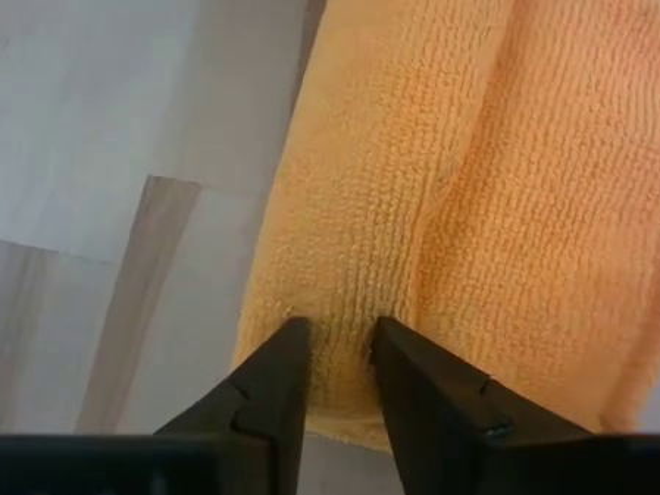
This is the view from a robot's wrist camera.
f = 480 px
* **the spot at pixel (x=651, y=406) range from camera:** 5 in
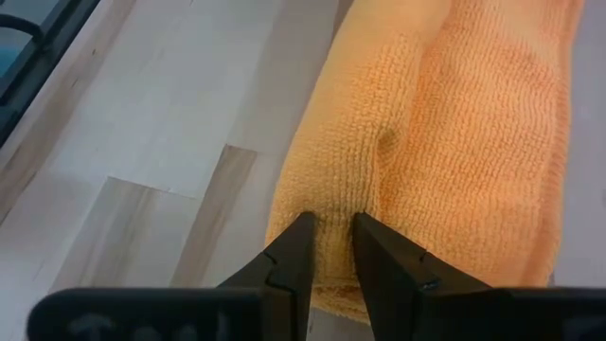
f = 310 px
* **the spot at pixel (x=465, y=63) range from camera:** 5 in
